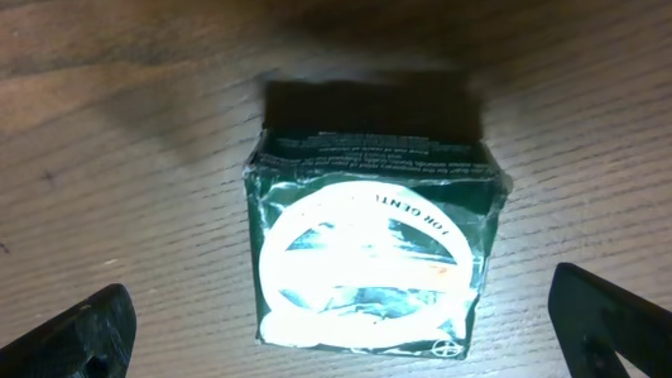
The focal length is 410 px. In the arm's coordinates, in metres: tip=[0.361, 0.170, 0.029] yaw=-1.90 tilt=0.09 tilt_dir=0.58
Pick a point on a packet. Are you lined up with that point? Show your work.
Packet: pixel (370, 245)
Where the gripper would land: (333, 273)
Offset right in the picture ~ 0.010 m
Offset up in the picture ~ 0.009 m
Picture right, in the arm's axes = (cos(yaw), sin(yaw)) = (cos(-1.90), sin(-1.90)) = (-0.323, -0.946)
Picture up, in the arm's axes = (-sin(yaw), cos(yaw)) = (0.946, -0.323)
Move = offset right * picture right + offset up * picture up = 0.010 * (-0.323, -0.946) + 0.009 * (0.946, -0.323) = (0.005, -0.012) m
New position = tip + move = (0.361, 0.170) + (0.005, -0.012) = (0.366, 0.158) m
Distance to move = sqrt(0.005**2 + (-0.012)**2) = 0.013 m
Lined up (within 0.02 m)? 0.013 < 0.02, so yes
